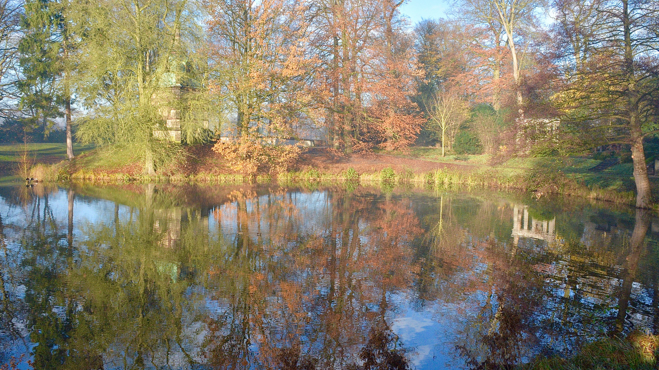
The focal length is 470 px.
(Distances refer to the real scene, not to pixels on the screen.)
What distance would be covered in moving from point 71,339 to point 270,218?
849 centimetres

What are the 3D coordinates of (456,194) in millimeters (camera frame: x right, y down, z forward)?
(5936, 428, 21629)

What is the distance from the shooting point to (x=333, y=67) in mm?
28866

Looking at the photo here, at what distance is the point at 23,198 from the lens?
16862 millimetres

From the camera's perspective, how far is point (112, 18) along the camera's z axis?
852 inches

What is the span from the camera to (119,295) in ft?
22.1

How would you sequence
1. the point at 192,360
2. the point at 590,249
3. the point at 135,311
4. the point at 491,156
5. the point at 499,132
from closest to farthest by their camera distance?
the point at 192,360 → the point at 135,311 → the point at 590,249 → the point at 499,132 → the point at 491,156

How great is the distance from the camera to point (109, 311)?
6077 mm

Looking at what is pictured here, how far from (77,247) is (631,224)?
14.6 m

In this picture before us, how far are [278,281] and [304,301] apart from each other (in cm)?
98

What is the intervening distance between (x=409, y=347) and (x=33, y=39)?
97.9 ft

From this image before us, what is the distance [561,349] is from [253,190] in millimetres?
16825

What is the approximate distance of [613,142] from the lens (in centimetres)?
1585

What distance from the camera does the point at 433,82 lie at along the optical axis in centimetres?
4077

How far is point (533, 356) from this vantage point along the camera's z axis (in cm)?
504

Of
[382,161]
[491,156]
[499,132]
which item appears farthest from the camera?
[382,161]

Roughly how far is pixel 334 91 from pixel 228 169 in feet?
28.7

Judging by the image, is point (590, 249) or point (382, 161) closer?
point (590, 249)

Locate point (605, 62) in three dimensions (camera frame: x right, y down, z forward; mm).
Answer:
(9039, -4011, 15173)

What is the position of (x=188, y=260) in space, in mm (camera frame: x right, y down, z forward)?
(-2646, 1411, 8769)

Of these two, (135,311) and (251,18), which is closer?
(135,311)

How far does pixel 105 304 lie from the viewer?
6.31m

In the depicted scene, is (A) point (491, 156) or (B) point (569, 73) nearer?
(B) point (569, 73)
